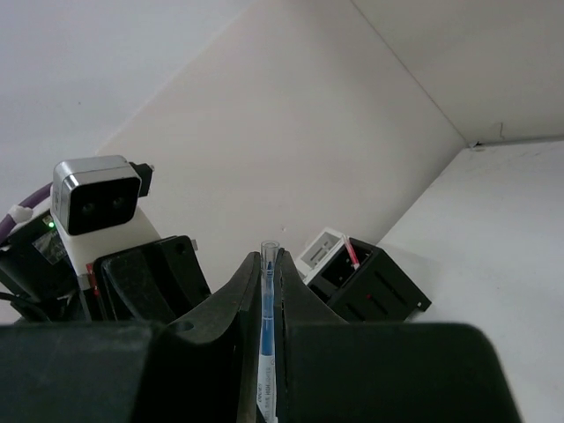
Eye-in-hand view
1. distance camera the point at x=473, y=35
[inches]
Looks like 23.4 inches.
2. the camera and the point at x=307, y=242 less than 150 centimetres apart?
Yes
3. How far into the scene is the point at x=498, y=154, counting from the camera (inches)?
The depth is 27.2 inches.
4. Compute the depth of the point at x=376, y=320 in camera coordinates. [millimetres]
512 millimetres.
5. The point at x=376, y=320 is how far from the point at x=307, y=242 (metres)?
My estimate is 0.295 metres.
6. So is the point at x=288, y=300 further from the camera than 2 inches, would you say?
Yes
